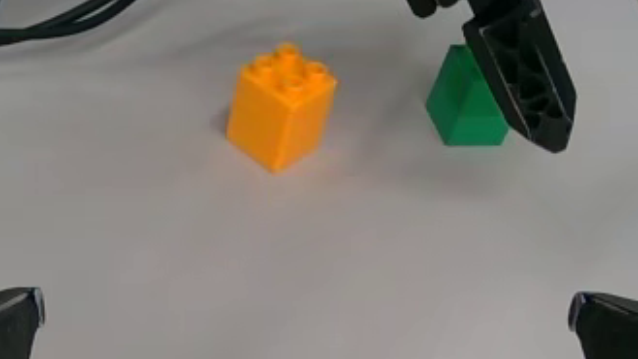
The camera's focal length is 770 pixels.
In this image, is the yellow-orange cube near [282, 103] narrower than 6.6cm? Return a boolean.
True
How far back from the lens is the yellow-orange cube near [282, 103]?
31.1cm.
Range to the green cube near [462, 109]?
34.8cm.
